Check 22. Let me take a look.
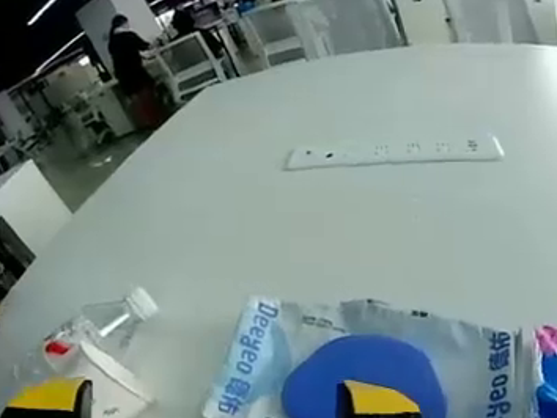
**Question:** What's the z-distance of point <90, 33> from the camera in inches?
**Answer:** 165.7 inches

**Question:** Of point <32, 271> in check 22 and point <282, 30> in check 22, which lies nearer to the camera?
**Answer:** point <32, 271> in check 22

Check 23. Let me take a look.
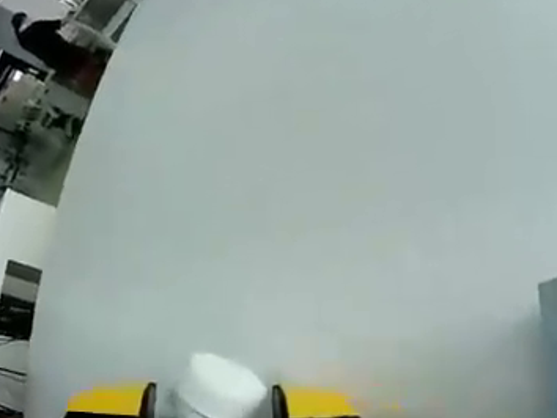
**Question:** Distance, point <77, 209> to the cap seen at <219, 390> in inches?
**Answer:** 14.0 inches

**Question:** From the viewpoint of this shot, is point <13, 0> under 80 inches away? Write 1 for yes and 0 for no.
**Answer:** 0

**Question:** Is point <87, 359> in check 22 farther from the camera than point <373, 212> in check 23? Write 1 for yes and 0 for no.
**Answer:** 1

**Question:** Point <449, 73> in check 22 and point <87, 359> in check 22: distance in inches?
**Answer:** 29.6 inches

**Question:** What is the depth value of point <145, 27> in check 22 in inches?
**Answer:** 173.9 inches

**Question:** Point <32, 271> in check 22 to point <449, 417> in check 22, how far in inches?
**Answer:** 25.3 inches

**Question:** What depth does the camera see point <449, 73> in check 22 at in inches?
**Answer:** 23.1 inches

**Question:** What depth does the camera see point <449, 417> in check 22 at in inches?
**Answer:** 6.2 inches

